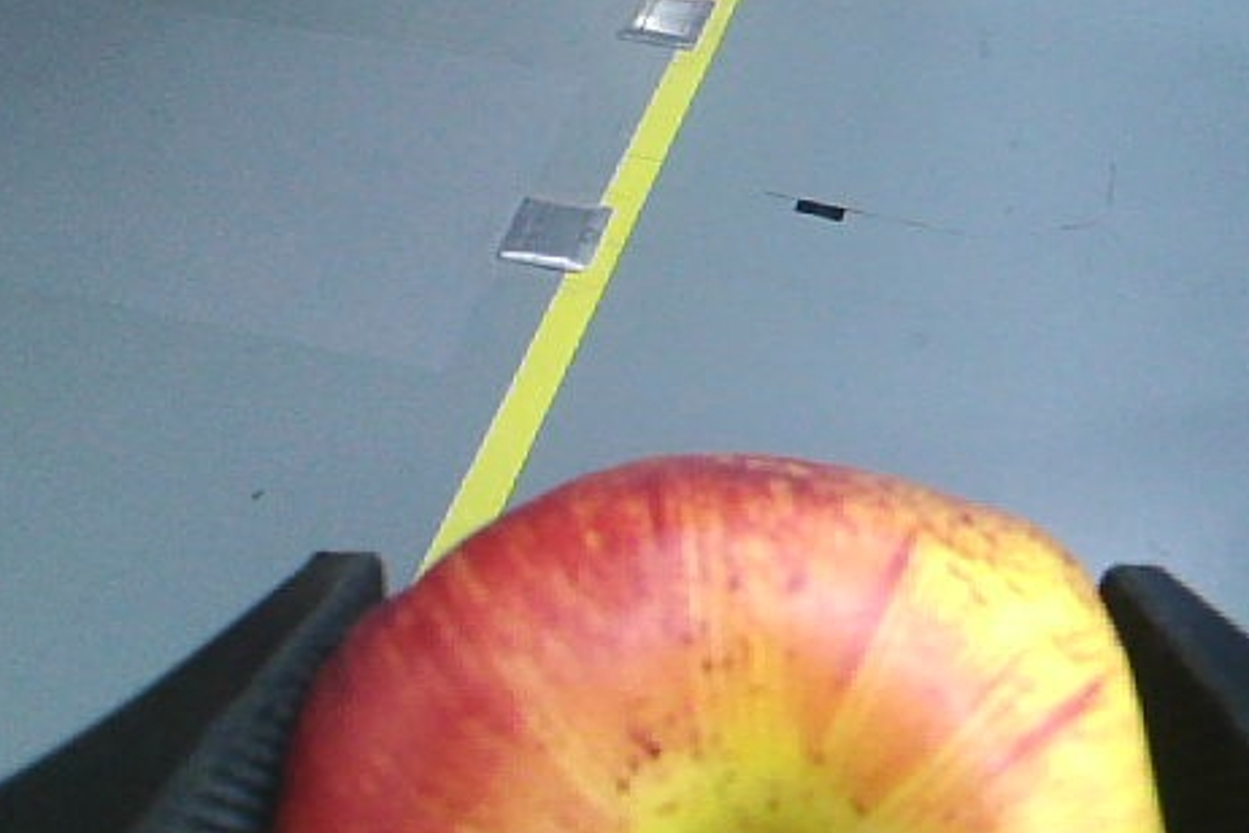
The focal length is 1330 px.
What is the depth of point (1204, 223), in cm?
164.9
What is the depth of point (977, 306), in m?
1.581
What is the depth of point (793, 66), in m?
1.875
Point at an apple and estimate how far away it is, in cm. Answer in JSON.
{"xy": [728, 731], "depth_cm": 9.7}
